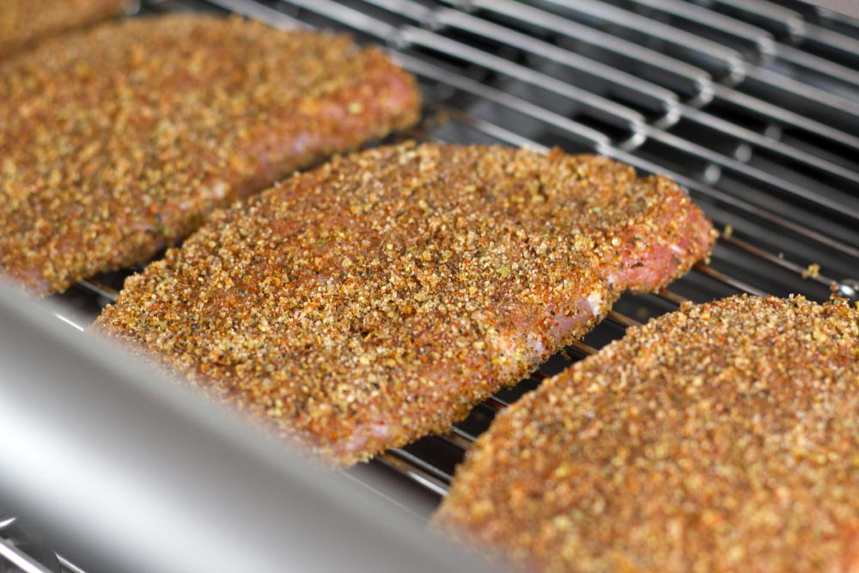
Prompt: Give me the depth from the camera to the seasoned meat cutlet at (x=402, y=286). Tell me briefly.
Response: About 0.287 meters.

